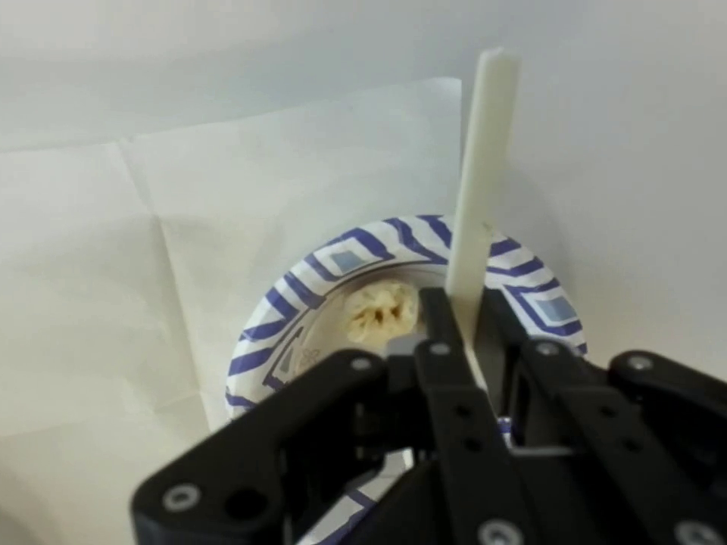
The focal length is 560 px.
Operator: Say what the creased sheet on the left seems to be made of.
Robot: It seems to be made of thin paper.
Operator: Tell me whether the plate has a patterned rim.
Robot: Yes, it does.
Operator: Distance of the creased paper sheet at (58, 287) from the lens? In centimeters, please.
Robot: 21.7
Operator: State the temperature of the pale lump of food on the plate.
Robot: I can't tell its temperature from the photo.
